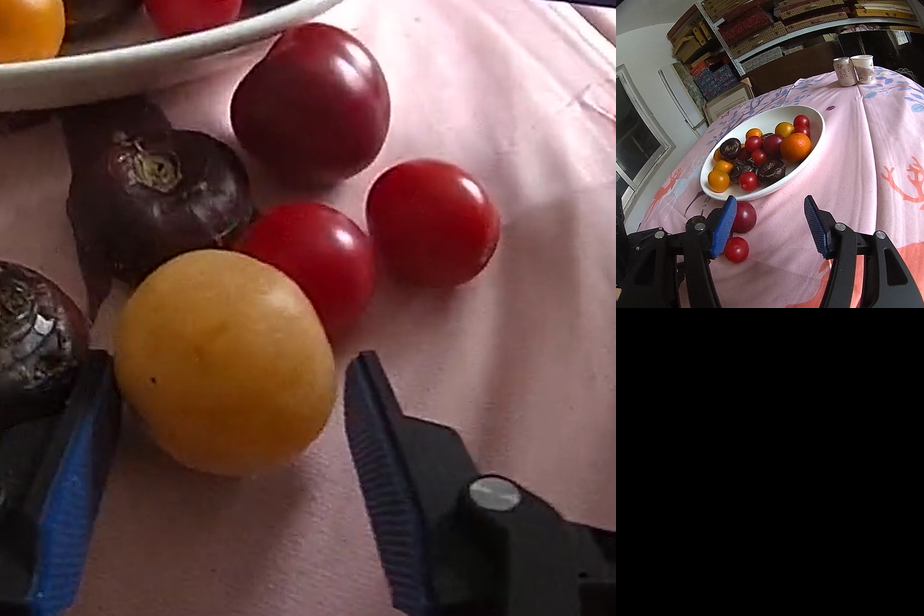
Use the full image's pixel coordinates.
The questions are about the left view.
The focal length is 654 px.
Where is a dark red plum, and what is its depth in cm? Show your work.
Pixel: (311, 120)
Endpoints: (264, 166), (370, 52)
Apparent size = √((370 - 264)² + (166 - 52)²) = 156 px
Actual size ≈ 3.9 cm
Distance from the camera = focal length · actual size / apparent size = 654 · 3.9 / 156 = 16.3 cm
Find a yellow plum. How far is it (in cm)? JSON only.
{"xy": [226, 361], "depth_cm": 10.0}
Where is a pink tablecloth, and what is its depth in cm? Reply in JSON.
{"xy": [507, 64], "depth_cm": 21.5}
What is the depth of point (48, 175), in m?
0.17
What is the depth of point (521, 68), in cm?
21.6
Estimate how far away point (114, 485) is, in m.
0.12
